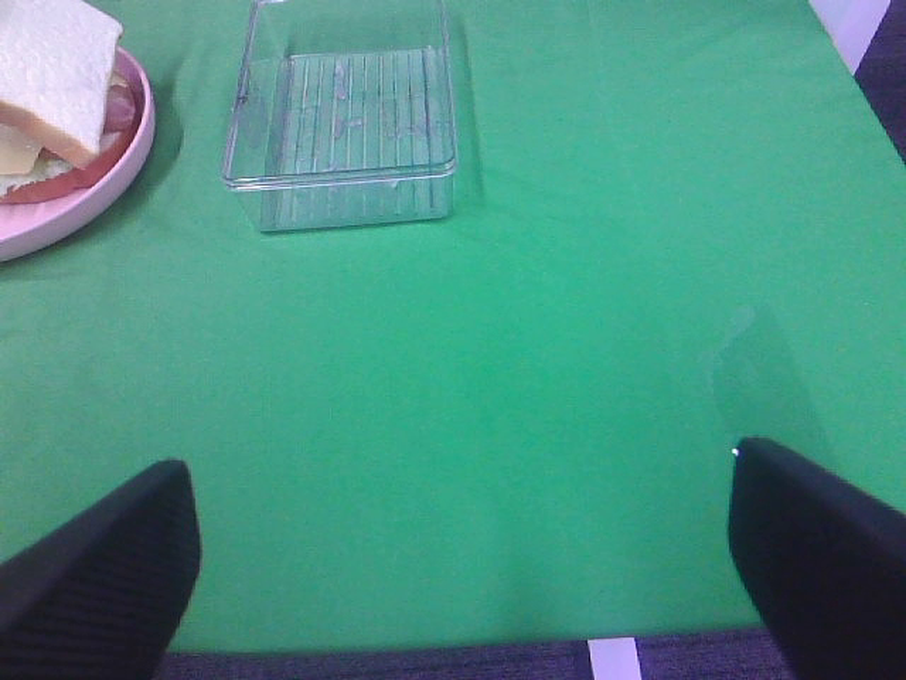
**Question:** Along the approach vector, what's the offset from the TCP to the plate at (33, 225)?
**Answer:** approximately 11.8 inches

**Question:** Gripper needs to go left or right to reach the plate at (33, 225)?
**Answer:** left

